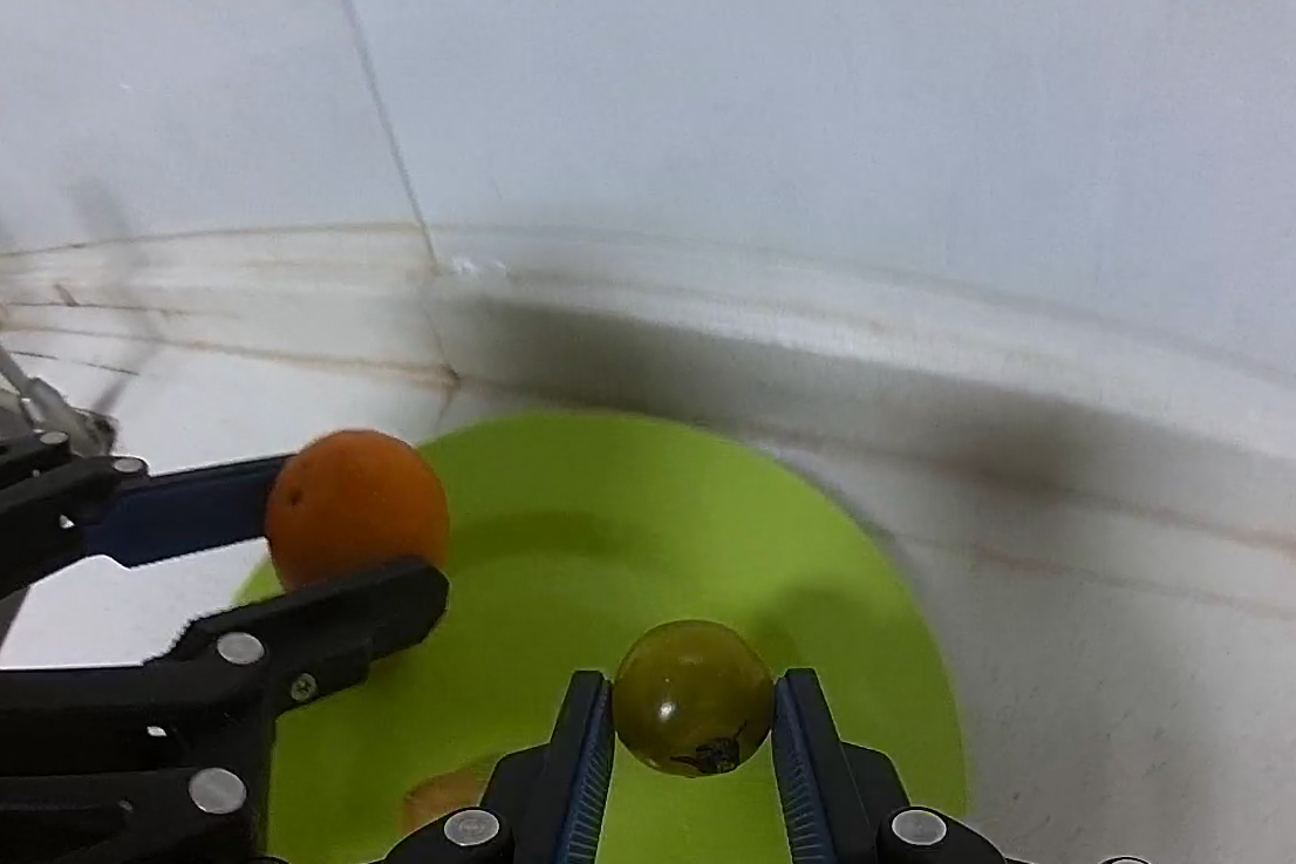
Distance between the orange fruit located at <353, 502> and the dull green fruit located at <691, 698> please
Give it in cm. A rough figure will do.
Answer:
8 cm.
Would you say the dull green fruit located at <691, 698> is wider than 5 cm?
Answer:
No.
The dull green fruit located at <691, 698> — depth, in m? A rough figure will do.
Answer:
0.11 m.
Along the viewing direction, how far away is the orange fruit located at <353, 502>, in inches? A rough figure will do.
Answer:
5 in.
